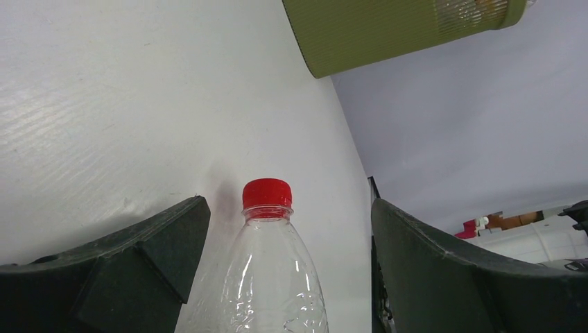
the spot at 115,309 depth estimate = 7.6 cm
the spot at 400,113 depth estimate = 72.7 cm
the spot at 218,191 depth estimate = 20.4 cm
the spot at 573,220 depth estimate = 49.7 cm
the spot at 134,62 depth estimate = 16.3 cm
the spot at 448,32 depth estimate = 42.8 cm
